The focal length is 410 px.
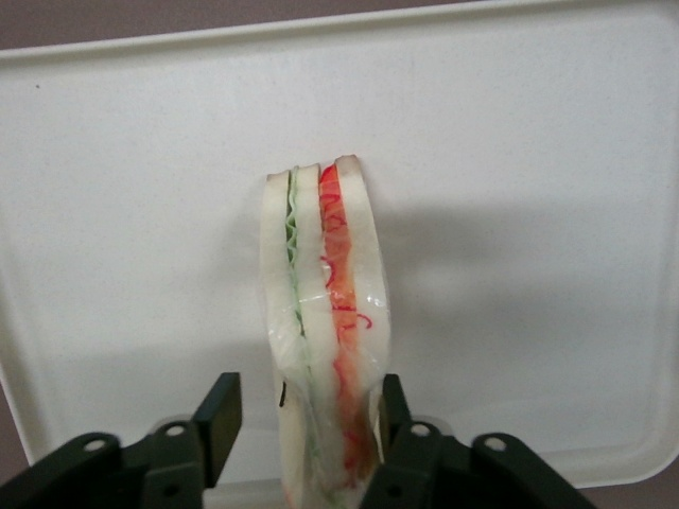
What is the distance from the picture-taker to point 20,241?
8.35 inches

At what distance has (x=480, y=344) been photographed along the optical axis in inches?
9.13

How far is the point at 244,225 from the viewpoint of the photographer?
212 mm

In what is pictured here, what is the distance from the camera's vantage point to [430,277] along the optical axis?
0.727ft

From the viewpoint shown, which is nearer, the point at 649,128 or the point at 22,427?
the point at 649,128

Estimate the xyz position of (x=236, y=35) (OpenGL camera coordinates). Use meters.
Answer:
(-0.050, 0.105, -0.191)

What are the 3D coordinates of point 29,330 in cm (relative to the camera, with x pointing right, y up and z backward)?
(-17.2, -3.9, -22.4)

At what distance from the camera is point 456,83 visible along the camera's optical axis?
0.649 ft

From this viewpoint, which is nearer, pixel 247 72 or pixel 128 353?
pixel 247 72

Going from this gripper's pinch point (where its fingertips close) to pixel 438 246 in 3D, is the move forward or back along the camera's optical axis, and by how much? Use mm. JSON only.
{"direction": "forward", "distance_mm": 54}

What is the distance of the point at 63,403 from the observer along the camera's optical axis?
236mm

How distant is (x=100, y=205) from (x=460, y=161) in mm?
184

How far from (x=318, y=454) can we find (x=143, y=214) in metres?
0.146

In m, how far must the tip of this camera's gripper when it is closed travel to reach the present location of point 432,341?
0.092

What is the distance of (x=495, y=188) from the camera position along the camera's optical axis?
0.211 m

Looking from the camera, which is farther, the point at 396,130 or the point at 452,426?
the point at 452,426

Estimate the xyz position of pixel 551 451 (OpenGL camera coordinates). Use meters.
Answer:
(0.128, -0.117, -0.251)

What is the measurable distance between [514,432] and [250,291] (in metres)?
0.178

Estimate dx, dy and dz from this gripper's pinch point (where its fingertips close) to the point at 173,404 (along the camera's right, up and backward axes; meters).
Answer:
(-0.086, -0.031, -0.074)

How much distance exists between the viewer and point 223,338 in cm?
22.8

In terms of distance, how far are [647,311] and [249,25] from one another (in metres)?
0.258

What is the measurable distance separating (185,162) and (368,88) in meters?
0.097

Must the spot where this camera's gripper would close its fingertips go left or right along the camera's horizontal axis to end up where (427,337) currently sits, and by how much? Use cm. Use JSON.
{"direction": "right", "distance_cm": 5.9}

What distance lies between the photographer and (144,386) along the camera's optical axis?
0.234 meters

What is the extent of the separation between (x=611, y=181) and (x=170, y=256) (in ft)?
0.764
